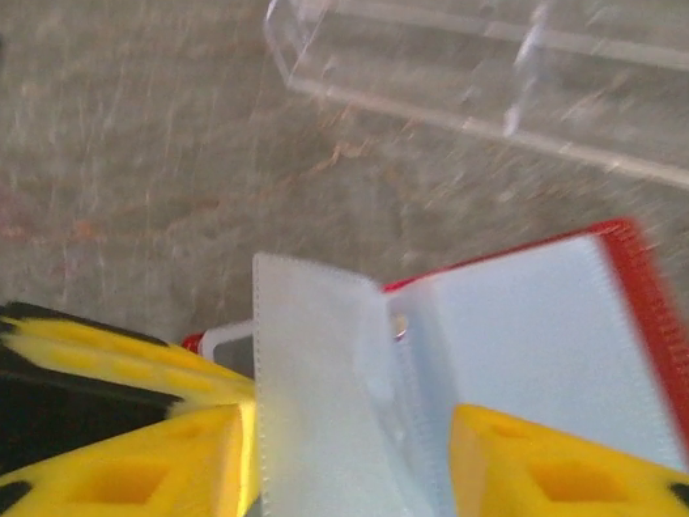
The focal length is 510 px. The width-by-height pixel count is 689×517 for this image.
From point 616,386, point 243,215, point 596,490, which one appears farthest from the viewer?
point 243,215

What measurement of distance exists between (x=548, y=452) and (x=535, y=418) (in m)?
0.078

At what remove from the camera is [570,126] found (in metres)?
0.177

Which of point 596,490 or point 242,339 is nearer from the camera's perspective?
point 596,490

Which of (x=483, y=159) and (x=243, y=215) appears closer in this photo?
(x=483, y=159)

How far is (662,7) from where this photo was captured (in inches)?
7.07

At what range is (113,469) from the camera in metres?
0.072

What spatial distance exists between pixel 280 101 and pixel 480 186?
0.095 metres

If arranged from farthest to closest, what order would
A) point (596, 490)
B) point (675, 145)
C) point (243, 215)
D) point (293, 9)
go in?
1. point (293, 9)
2. point (243, 215)
3. point (675, 145)
4. point (596, 490)

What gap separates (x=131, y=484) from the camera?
74 mm

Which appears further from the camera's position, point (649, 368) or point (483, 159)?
point (483, 159)

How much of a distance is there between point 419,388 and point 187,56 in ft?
0.628

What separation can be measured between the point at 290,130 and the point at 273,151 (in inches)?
0.45

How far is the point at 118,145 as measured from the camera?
0.789 ft

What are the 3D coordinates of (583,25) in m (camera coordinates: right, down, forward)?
(0.090, -0.087, 0.186)

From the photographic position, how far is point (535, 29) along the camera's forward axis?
7.56 inches

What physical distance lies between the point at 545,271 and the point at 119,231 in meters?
0.175

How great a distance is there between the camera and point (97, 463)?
0.071 m

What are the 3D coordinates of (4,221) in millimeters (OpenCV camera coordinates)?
(-166, -18, 248)

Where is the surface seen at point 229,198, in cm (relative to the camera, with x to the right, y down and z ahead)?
(-4.8, -2.5, 21.2)

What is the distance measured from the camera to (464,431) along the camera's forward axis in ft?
0.278

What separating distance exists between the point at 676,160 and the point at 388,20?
0.408 ft

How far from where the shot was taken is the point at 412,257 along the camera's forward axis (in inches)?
7.11
